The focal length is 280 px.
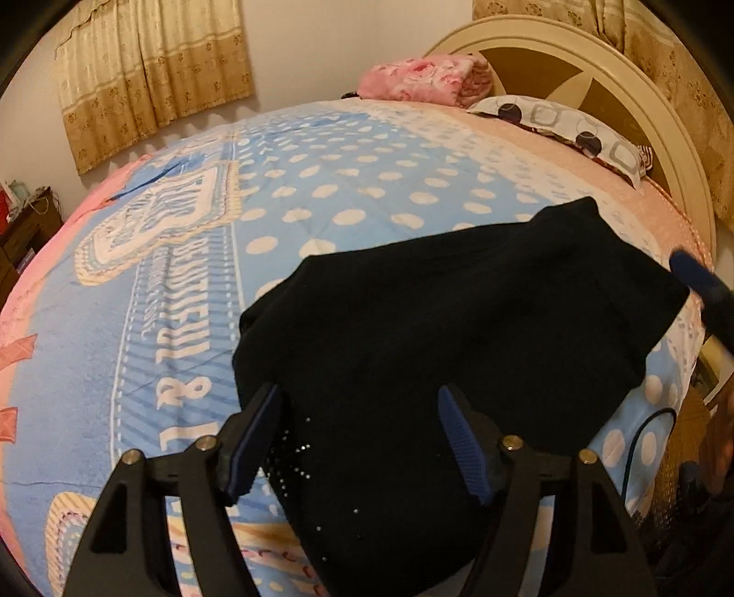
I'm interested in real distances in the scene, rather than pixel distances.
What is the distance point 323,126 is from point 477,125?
417mm

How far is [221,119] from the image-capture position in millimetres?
1518

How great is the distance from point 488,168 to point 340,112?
632 millimetres

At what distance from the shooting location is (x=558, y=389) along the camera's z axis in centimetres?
10.1

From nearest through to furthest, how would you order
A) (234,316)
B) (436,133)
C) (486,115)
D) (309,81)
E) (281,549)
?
(281,549)
(234,316)
(436,133)
(486,115)
(309,81)

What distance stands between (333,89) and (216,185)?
6.686 ft

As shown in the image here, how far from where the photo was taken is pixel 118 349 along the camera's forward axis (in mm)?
176

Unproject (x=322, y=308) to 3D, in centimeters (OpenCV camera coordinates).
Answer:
(-1.7, -0.3, 13.3)

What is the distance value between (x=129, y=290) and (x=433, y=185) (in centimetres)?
37.1

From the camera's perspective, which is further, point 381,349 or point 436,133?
point 436,133

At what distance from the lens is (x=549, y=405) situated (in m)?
0.10

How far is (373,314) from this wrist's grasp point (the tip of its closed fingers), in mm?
35

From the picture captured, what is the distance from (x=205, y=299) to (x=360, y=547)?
0.677 feet

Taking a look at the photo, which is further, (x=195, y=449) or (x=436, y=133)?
(x=436, y=133)

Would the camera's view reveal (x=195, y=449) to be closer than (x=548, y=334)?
Yes

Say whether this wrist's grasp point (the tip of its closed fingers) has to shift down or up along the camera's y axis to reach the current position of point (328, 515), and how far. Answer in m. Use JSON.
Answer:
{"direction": "down", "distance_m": 0.042}

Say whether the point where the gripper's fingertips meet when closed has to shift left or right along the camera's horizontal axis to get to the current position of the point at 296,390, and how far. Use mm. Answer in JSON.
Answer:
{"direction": "left", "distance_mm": 27}

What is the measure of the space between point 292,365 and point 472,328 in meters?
0.08

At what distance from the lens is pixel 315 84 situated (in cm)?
160.7

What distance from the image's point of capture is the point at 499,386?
10.8 centimetres

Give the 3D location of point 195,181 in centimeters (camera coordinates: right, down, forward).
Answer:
(-29.6, -23.9, 40.4)

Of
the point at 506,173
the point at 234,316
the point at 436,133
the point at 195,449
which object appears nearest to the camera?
the point at 195,449

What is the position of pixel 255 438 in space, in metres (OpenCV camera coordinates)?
(-0.033, 0.040, 0.079)

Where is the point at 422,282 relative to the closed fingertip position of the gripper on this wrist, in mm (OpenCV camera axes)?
(32, -51, 8)

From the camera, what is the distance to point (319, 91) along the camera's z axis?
166.2cm

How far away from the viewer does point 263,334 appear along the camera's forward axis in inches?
5.17

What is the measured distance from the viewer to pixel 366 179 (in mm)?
324
